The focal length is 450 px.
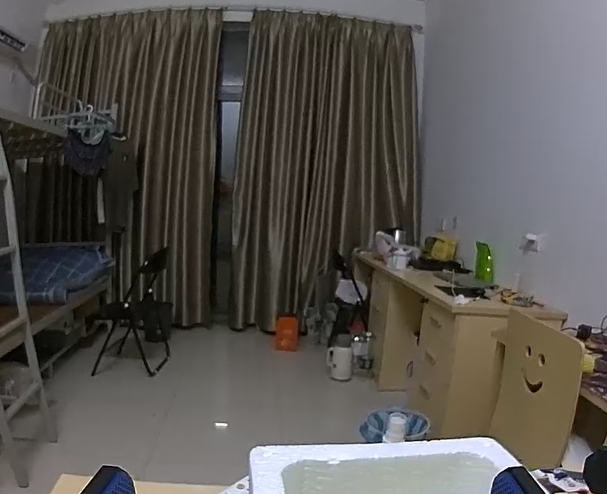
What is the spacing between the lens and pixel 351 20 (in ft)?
11.344

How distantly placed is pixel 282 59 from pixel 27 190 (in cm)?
235.1

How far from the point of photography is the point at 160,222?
3435mm

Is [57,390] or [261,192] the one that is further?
[261,192]

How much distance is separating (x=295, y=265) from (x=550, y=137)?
2.225 m

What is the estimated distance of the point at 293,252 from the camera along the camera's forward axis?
3553 millimetres

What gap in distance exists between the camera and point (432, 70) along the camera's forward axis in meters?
3.398

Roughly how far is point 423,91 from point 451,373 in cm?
273.1

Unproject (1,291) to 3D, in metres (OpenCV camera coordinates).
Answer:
(-1.884, 0.177, 2.314)

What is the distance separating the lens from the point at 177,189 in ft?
11.232

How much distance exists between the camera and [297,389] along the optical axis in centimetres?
247.1

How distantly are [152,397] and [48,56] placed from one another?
3088 millimetres

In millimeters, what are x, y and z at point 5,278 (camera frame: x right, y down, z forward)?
(-2009, 103, 2529)

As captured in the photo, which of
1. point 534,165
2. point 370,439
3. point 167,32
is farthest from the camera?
point 167,32

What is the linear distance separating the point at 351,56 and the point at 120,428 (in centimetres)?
319.3

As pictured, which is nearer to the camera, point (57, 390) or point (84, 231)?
point (57, 390)

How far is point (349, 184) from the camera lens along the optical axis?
3.559 m

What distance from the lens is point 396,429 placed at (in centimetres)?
37.5

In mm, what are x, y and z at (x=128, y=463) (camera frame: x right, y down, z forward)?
(-725, 847, 1557)

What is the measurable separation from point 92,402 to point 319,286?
181.0 cm

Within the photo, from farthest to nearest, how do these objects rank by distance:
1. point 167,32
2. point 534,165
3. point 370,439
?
point 167,32
point 534,165
point 370,439

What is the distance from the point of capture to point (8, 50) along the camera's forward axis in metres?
2.747
